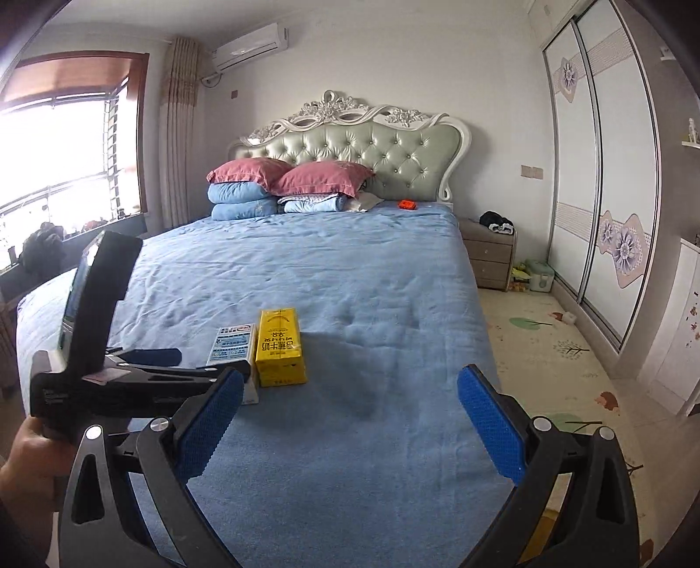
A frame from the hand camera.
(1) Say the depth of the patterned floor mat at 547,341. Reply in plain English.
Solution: Estimated at 110.7 cm.
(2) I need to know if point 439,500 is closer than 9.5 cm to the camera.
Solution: no
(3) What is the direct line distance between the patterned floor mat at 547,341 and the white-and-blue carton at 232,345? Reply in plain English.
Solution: Approximately 144.3 cm.
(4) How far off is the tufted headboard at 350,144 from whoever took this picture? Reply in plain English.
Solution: Depth: 184.1 cm.
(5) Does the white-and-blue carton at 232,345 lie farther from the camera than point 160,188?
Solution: no
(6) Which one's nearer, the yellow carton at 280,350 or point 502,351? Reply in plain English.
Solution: It's the yellow carton at 280,350.
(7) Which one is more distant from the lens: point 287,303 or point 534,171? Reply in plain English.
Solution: Point 534,171 is the more distant one.
